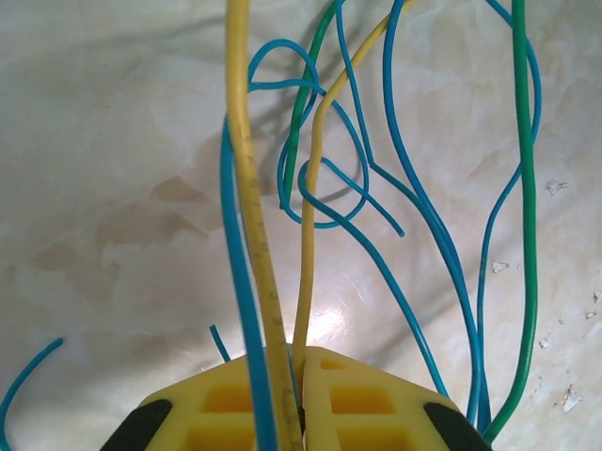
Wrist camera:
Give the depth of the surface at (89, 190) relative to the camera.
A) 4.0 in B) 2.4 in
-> A)
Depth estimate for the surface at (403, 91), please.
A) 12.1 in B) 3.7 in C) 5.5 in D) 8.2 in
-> C)
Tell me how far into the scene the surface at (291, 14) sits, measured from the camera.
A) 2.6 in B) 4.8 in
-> B)
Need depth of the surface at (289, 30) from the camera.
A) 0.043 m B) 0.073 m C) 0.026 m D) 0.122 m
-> D)
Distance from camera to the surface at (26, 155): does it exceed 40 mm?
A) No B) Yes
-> B)
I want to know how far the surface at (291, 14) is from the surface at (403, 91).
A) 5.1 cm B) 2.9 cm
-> A)
